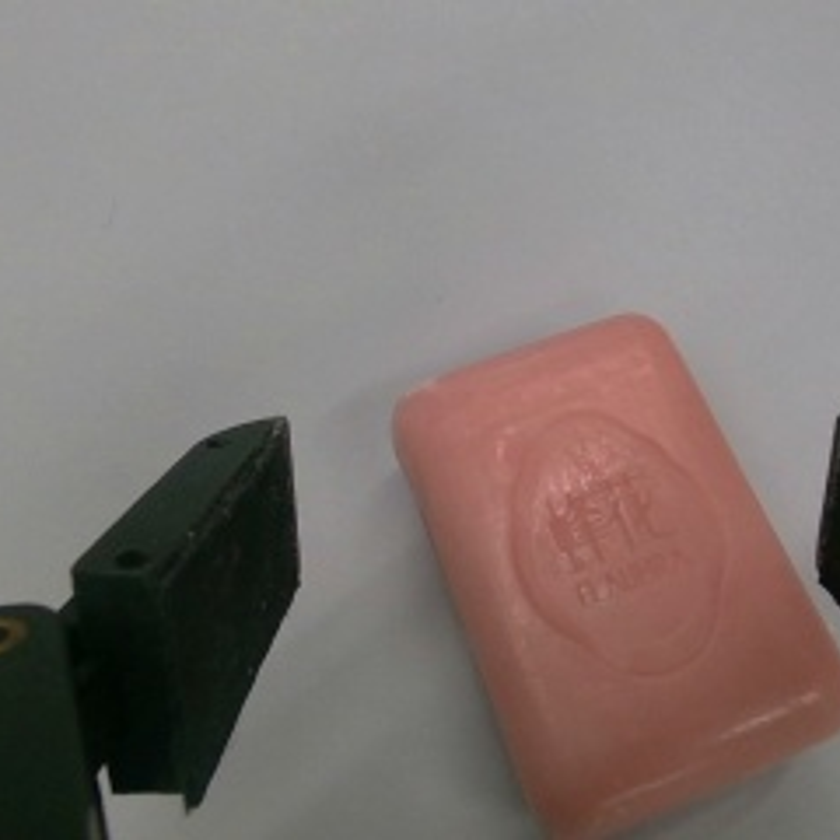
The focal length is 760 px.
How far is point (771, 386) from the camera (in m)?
0.158
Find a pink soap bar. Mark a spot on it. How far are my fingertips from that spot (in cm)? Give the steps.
Where the fingertips would meet: at (544, 470), depth: about 11.4 cm
Pink soap bar: at (656, 656), depth: about 11.1 cm
Ahead = object depth - fingertip depth = 11.1 - 11.4 = -0.3 cm
Right of the fingertips: about 1.6 cm
Down from the fingertips: about 2.7 cm
Distance = sqrt(ahead^2 + right^2 + down^2) = sqrt((-0.3)^2 + 1.6^2 + 2.7^2) = 3.2 cm
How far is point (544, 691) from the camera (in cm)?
11.0
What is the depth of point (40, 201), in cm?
17.7
